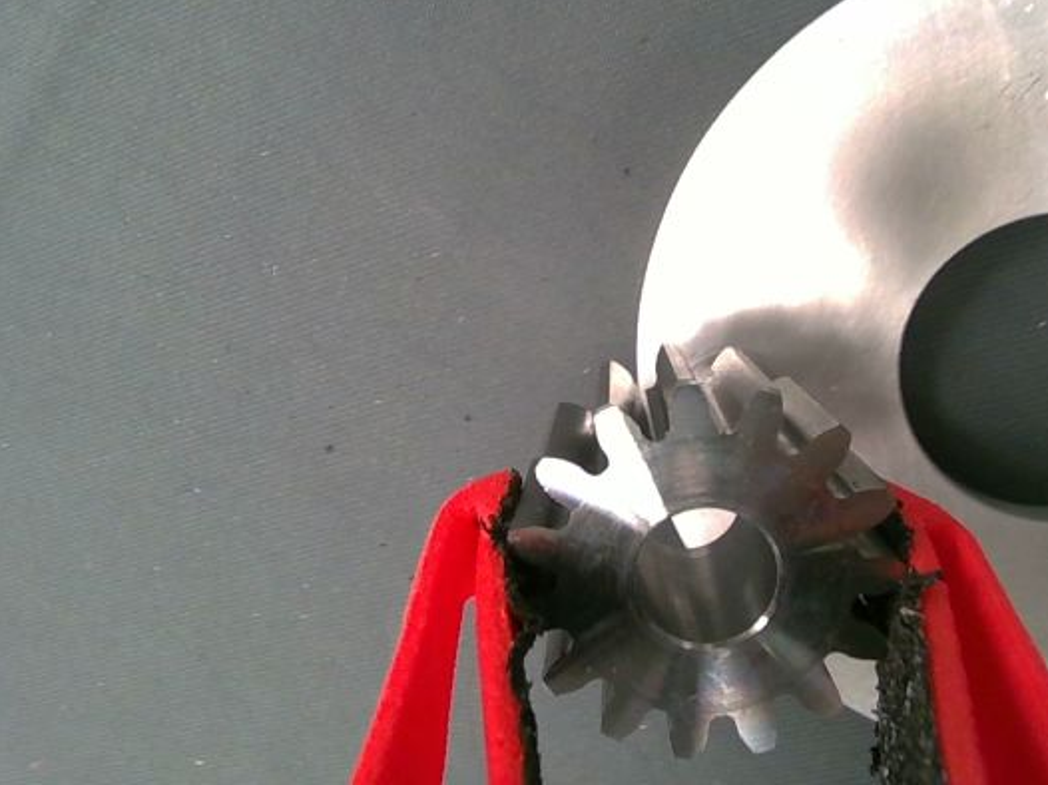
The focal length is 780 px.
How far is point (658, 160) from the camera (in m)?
0.132
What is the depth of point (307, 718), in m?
0.161
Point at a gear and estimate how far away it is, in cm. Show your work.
Position in the image: (712, 560)
Opposite edges: (552, 435), (822, 662)
Size in the image = √((822 − 552)² + (662 − 435)²) = 353 px
Actual size ≈ 3.7 cm
Depth = focal length × actual size / size in the image = 780 × 3.7 / 353 = 8.2 cm
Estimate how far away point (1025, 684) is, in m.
0.065
